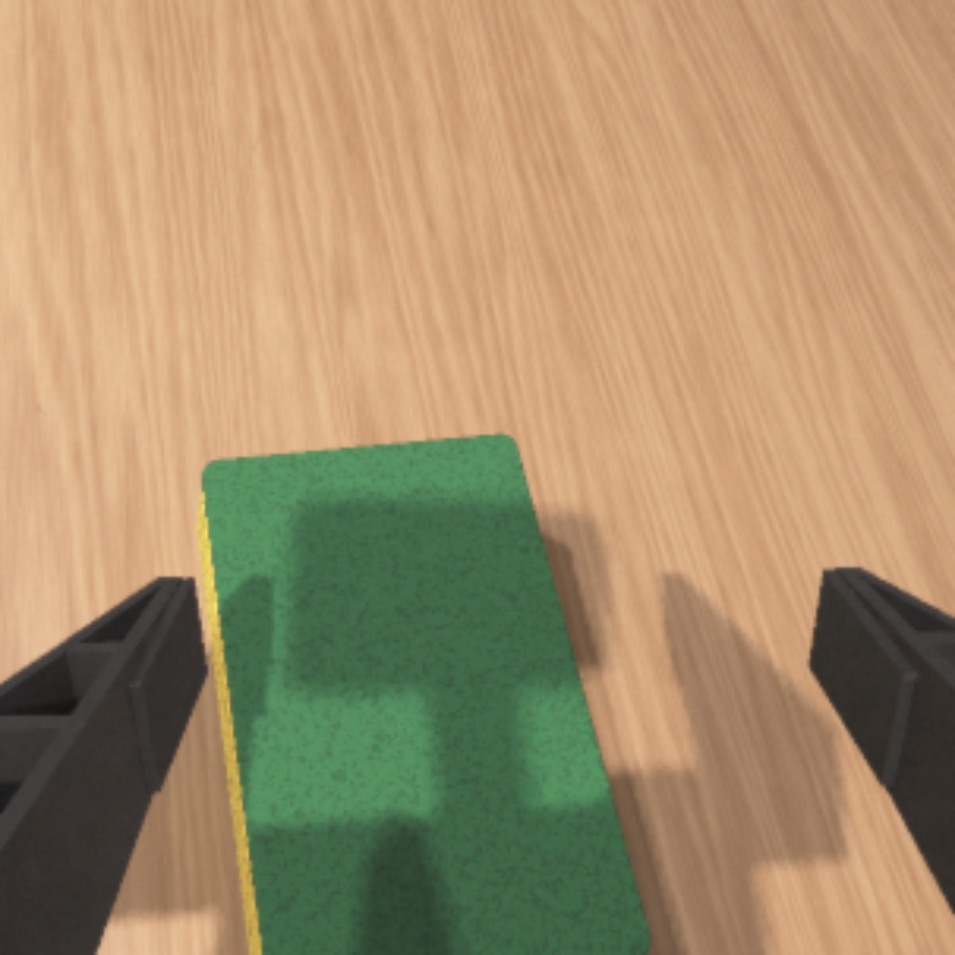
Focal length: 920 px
Query: From the jaws, how far left or right is the spot at pixel x=310, y=341 in cm?
Result: left: 4.5cm
Query: How would you describe where the sponge is, relative to the fingers, on all three gripper axes in cm?
Result: left: 1.6cm, then down: 5.2cm, then forward: 3.9cm
Query: What's the approach distance from the fingertips to the spot at pixel x=310, y=341 in cm?
Result: 13.9cm
Query: Looking at the image, how far left or right of the fingertips is the spot at pixel x=745, y=483 in cm?
Result: right: 7.9cm
Query: How far forward along the gripper's pointing direction does the spot at pixel x=745, y=483 sit relative to the gripper's fingertips in cm?
Result: 14.3cm
